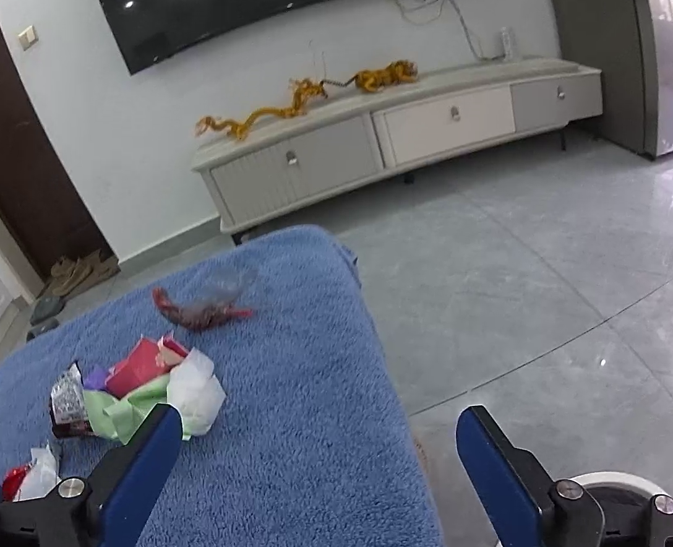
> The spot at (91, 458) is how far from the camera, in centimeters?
about 24.8 centimeters
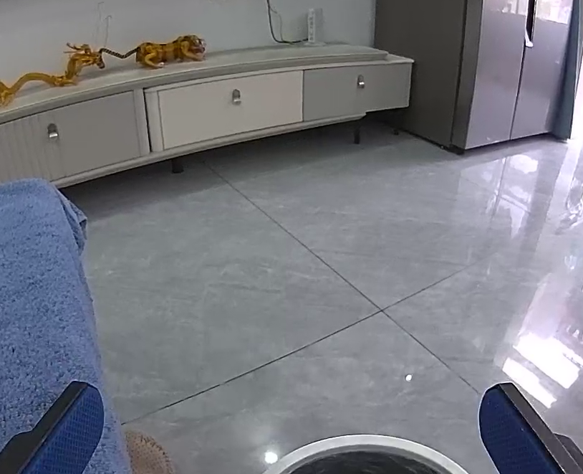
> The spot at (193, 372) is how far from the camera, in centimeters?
about 80.0 centimeters
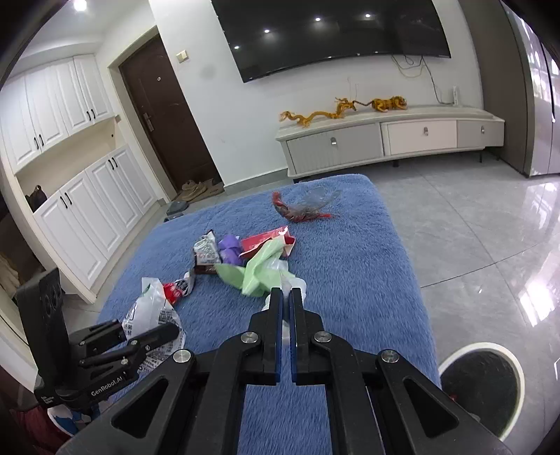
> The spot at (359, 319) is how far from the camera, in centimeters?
about 19.1 centimeters
